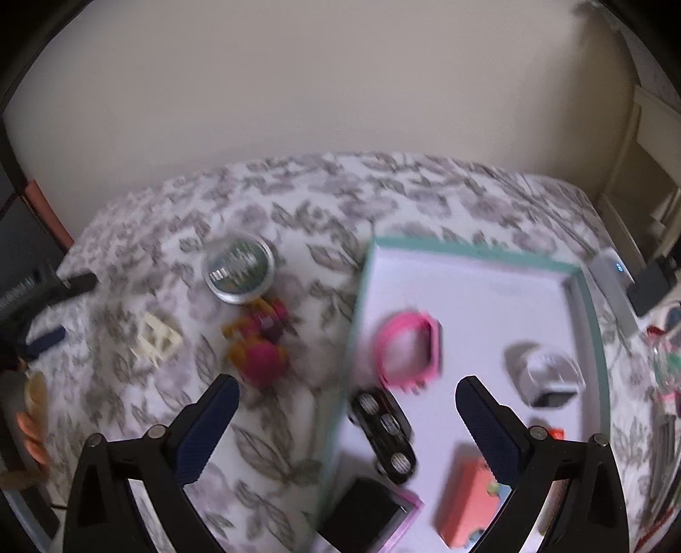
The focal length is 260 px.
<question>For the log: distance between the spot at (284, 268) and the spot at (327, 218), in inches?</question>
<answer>approx. 3.3 in</answer>
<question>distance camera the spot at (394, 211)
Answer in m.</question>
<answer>approx. 0.296 m</answer>
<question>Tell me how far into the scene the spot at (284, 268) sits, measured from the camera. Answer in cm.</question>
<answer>approx. 26.9 cm</answer>
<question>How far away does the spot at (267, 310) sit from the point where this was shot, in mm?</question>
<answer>approx. 218 mm</answer>
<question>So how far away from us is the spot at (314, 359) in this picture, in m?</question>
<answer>approx. 0.212 m</answer>
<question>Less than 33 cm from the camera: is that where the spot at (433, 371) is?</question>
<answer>yes</answer>
